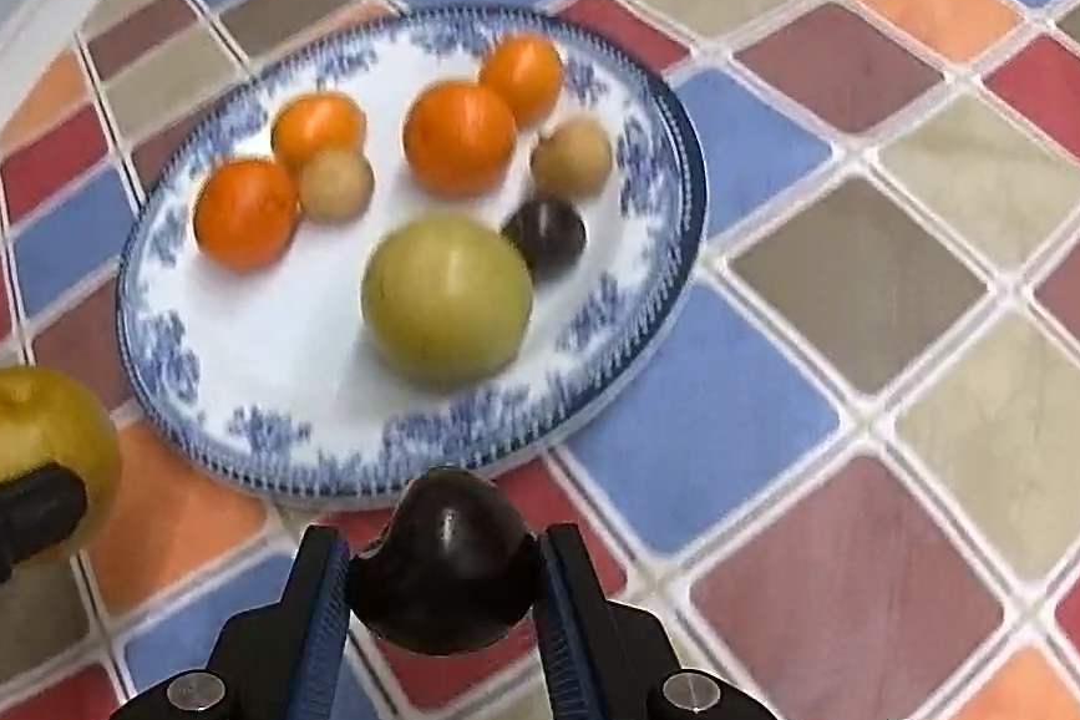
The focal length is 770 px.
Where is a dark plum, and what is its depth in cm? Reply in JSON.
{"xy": [445, 574], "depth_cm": 10.3}
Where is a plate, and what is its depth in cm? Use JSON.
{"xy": [617, 356], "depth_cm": 21.0}
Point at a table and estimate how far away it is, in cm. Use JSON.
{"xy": [866, 257], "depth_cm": 21.9}
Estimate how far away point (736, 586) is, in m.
0.182
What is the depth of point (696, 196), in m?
0.228
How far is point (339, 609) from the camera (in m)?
0.103
